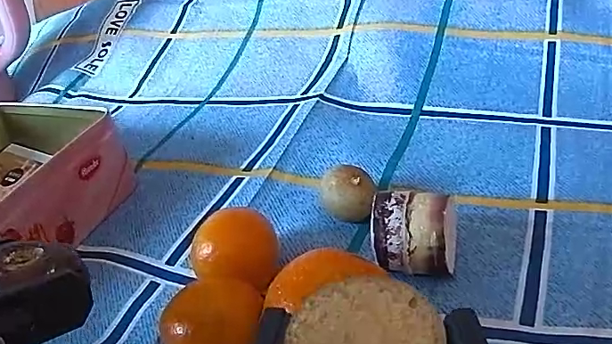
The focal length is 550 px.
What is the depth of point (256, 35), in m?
0.418
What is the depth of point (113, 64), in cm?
43.6
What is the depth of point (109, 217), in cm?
27.6
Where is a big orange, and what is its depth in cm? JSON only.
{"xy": [330, 261], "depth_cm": 18.0}
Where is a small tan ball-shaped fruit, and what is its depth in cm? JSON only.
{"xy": [345, 189], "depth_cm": 24.3}
